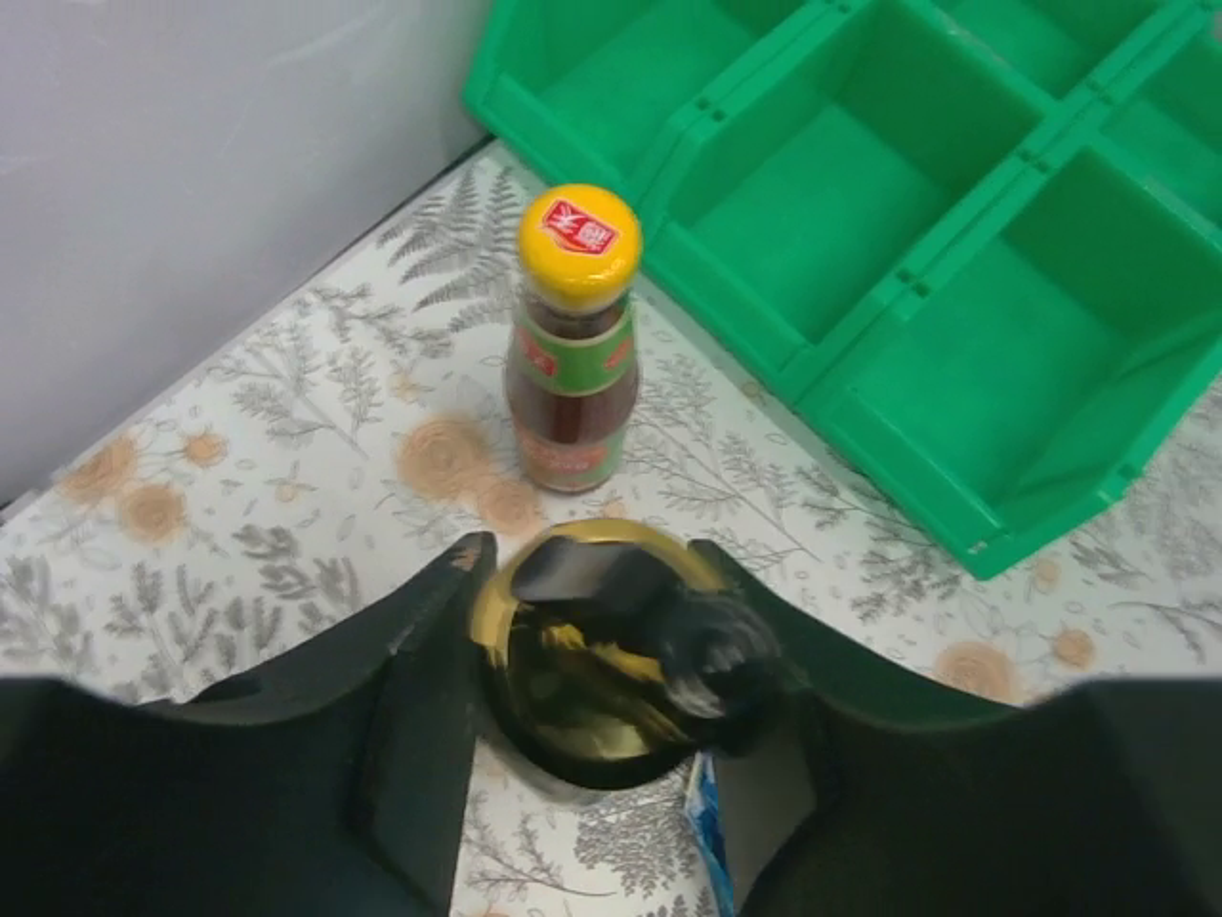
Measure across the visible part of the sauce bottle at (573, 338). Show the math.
Physical span: about 3.8 cm
Endpoints: (513, 338), (633, 339)
Span in the image = sqrt((633 - 513)^2 + (339 - 338)^2) = 120 px
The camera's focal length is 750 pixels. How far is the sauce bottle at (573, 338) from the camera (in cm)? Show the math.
Depth = focal length * physical span / span in the image = 750 * 3.8 / 120 = 23.8 cm
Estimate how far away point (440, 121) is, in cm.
42.5
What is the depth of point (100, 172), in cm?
30.5
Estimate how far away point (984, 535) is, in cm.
33.6
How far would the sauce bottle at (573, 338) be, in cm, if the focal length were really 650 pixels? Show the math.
Depth = focal length * physical span / span in the image = 650 * 3.8 / 120 = 20.6 cm
